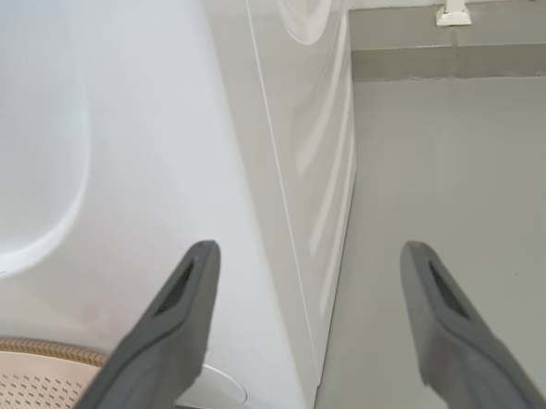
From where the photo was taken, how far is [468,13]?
104.3 cm

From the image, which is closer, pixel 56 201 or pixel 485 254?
pixel 56 201

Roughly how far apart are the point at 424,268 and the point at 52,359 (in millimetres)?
442

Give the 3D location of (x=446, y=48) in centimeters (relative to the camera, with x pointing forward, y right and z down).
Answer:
(97.5, 37.2, -33.7)

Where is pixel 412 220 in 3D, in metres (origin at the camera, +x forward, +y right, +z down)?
(0.693, 0.213, 0.025)

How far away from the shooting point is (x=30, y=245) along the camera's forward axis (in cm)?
36.8

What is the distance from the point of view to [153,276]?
0.335 m

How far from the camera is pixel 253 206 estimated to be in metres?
0.268

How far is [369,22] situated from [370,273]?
0.740m

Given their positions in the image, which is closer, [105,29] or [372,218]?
[105,29]

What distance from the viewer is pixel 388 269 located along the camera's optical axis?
2.062ft

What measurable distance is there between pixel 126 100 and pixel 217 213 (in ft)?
0.265

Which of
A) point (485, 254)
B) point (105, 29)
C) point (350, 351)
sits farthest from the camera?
point (485, 254)

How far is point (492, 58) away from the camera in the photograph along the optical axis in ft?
3.143

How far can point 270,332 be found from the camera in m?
0.350

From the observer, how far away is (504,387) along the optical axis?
6.8 cm

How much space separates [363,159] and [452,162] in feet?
0.511

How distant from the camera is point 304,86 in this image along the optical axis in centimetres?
37.9

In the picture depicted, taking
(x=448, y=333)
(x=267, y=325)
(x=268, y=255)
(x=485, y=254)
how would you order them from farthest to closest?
(x=485, y=254) > (x=267, y=325) > (x=268, y=255) > (x=448, y=333)

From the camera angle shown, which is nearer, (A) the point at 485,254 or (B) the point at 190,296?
(B) the point at 190,296

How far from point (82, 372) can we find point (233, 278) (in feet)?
0.720

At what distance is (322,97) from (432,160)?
410 millimetres

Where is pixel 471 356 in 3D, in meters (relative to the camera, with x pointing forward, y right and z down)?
(0.074, 0.033, 0.026)
